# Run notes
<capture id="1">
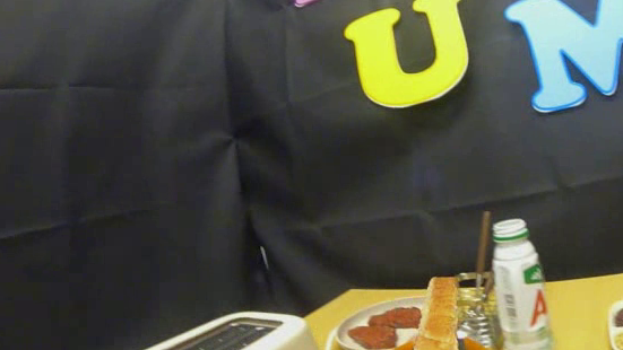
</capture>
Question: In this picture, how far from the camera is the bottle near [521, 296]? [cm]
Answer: 33.4

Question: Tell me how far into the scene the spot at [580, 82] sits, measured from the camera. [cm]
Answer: 55.1

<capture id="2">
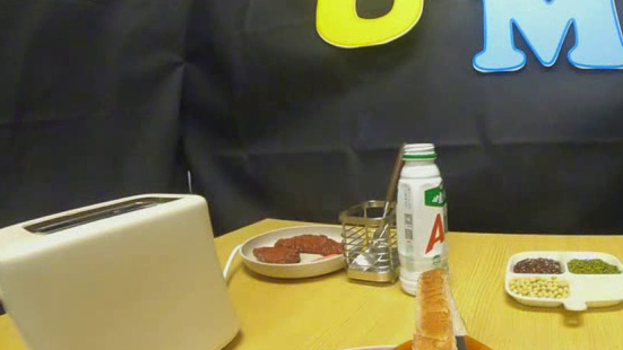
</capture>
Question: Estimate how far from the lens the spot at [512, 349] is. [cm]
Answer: 27.3

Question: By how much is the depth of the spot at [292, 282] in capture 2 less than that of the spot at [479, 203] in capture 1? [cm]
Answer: 18.3

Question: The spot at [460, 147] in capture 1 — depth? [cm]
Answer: 73.3

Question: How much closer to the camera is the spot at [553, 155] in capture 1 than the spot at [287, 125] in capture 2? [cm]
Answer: 35.0

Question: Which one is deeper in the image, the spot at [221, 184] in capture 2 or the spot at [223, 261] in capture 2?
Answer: spot at [221, 184] in capture 2

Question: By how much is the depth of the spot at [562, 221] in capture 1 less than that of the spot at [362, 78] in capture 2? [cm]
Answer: 24.5

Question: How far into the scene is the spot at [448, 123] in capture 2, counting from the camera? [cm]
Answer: 72.9

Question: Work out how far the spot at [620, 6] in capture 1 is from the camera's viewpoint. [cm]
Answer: 46.9

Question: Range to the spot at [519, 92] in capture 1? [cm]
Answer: 64.2

